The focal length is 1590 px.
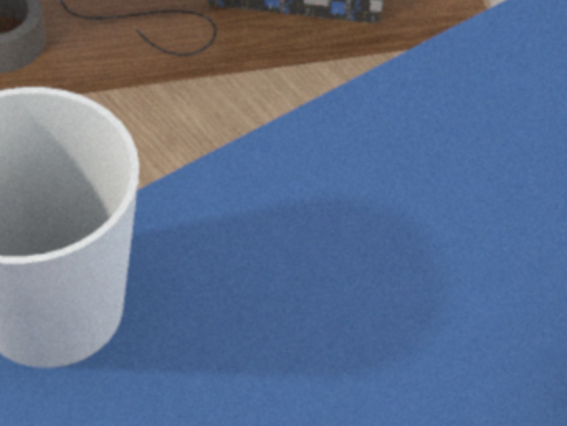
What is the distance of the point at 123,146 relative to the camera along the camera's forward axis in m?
0.662

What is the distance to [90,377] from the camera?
703 millimetres

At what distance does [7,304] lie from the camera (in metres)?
0.653

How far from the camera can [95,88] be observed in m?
1.850

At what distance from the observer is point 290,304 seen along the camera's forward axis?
0.727 meters

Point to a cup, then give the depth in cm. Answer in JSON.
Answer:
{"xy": [32, 203], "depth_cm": 71.7}

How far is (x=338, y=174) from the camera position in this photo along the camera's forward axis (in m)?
0.774

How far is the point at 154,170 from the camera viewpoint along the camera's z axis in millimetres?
1785

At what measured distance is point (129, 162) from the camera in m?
0.654
